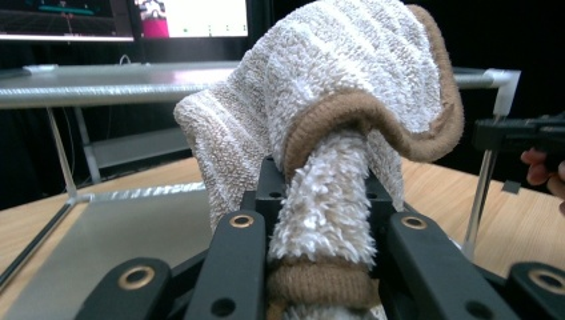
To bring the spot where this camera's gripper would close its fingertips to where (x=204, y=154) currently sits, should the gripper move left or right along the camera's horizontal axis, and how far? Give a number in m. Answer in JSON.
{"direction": "left", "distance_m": 0.046}

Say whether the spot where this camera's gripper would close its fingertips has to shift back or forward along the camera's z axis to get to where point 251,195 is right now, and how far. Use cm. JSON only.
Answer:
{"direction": "back", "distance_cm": 1.9}

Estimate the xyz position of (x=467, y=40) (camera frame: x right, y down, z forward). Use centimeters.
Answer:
(67.6, -44.2, 105.6)

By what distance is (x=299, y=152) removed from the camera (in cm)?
8.3

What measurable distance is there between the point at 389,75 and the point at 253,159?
6.4 centimetres

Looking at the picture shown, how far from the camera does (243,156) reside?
0.418 ft

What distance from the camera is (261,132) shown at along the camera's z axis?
0.426 feet

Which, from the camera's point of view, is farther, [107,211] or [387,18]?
[107,211]

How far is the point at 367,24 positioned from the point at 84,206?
1.597 feet

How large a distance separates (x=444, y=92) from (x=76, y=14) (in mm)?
1683

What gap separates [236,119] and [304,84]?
5.7cm

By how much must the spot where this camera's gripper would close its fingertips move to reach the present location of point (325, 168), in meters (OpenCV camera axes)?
(0.002, -0.005, -0.036)

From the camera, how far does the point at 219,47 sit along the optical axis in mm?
1765

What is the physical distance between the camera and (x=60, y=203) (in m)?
0.44

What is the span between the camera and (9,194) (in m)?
1.31

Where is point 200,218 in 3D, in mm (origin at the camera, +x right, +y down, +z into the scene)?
(-115, 79, 402)

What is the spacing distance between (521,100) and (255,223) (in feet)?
4.02

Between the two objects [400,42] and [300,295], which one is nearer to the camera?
[300,295]

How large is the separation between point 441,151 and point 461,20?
123.8 centimetres

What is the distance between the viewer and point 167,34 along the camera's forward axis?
1559mm

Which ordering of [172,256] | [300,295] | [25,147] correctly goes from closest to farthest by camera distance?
1. [300,295]
2. [172,256]
3. [25,147]

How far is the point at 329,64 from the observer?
0.09 m

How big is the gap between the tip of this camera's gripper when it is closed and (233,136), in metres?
0.04

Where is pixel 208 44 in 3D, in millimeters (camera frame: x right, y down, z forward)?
(-450, -700, 1740)

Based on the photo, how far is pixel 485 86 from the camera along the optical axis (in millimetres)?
237

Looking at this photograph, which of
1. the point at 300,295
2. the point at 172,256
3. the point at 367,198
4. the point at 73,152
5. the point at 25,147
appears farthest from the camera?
the point at 73,152

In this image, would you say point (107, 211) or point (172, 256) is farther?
point (107, 211)
